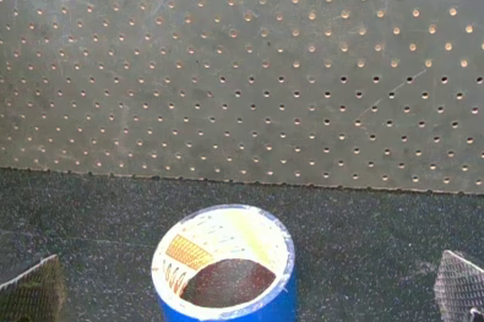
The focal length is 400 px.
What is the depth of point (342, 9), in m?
0.310
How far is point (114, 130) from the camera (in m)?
0.404
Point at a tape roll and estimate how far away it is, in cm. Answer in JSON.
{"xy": [229, 234], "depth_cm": 29.3}
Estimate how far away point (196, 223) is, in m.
0.276
